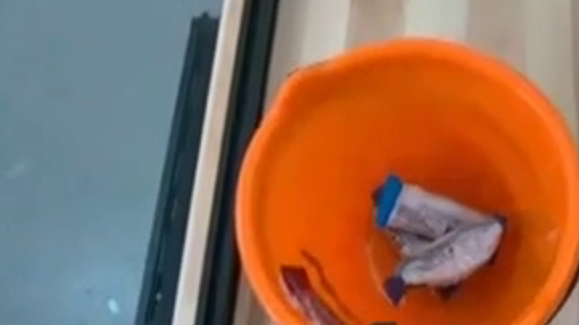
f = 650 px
Measured point to point, the surface at [511, 287] and the surface at [407, 267] are 64 mm apart.
Measured from the camera, the surface at [95, 273] is 1416 mm away.
Going straight from the surface at [296, 141] to the surface at [157, 31] covers 1258 mm.
distance from the surface at [236, 287] to the surface at [95, 273] is roughly 1035 mm
Judging by eye, the surface at [517, 157] is 344 mm from the camera.
Comparing how far the surface at [236, 287] and the surface at [407, 267] are from the camera, the nearer is the surface at [407, 267].
Between the surface at [511, 287] and the surface at [157, 31], the greater distance from the camera belongs to the surface at [157, 31].
